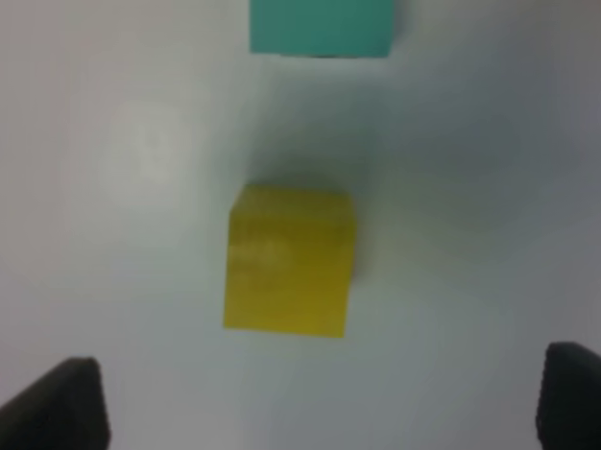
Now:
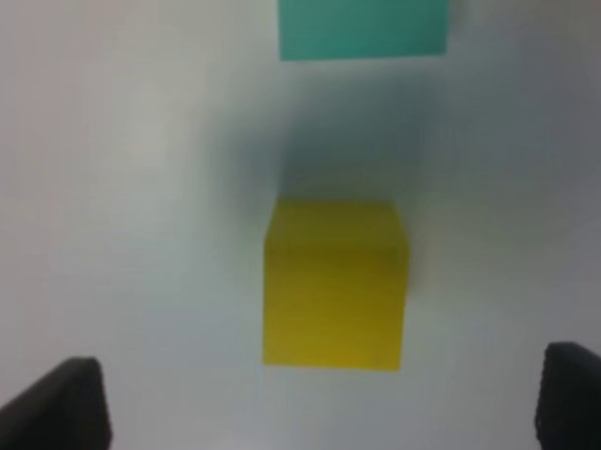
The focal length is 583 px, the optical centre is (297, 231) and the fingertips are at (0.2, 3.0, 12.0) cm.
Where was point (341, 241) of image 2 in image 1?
[296, 217]
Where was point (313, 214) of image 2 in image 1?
[275, 197]
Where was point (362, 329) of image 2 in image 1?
[311, 298]
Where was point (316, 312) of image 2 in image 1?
[272, 280]
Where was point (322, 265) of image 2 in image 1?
[279, 238]
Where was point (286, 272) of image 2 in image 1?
[248, 242]
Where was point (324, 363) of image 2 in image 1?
[277, 327]
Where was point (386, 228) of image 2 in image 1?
[336, 211]
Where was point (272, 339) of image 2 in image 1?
[233, 303]
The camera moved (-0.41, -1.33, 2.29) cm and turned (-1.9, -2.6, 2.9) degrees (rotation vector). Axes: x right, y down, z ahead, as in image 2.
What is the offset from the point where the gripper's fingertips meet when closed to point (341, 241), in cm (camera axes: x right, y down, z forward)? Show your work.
Same point in image 1: (296, 217)
Lens distortion: small
With the camera's turn undone = (296, 217) rotated by (1.9, 2.6, -2.9) degrees = (321, 197)
Disparity in y = 197 − 241 = -44 px
Pixels from centre = 197 − 231 = -34 px
Depth = (focal length × move down − pixels from centre × move ahead) / disparity = (583 × (-1.33) − (-34) × 2.29) / (-44) = (-775.39 − (-77.86)) / (-44) = -697.53 / (-44) = 15.9 cm
Right of the camera = (x − centre x) × depth / focal length = (341 − 297) × 15.9 / 583 = 1.2 cm
Down from the camera = (y − centre y) × depth / focal length = (241 − 231) × 15.9 / 583 = 0.3 cm
From the fingertips = (right, down, depth) − fingertips = (1.2, 0.3, 15.9) − (0.2, 3.0, 12.0) = (1.0, -2.7, 3.9) cm
If I closed now, would that point be between the fingertips? no
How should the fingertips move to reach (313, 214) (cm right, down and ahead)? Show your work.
Same point in image 1: (275, 197)
Lens distortion: small
With the camera's turn undone = (275, 197) rotated by (1.9, 2.6, -2.9) degrees = (299, 178)
Disparity in y = 178 − 214 = -36 px
Pixels from centre = 178 − 231 = -53 px
Depth = (focal length × move down − pixels from centre × move ahead) / disparity = (583 × (-1.33) − (-53) × 2.29) / (-36) = (-775.39 − (-121.37)) / (-36) = -654.02 / (-36) = 18.2 cm
Right of the camera = (x − centre x) × depth / focal length = (313 − 297) × 18.2 / 583 = 0.5 cm
Down from the camera = (y − centre y) × depth / focal length = (214 − 231) × 18.2 / 583 = -0.5 cm
From the fingertips = (right, down, depth) − fingertips = (0.5, -0.5, 18.2) − (0.2, 3.0, 12.0) = (0.3, -3.5, 6.2) cm
If I closed now, would that point be between the fingertips? no
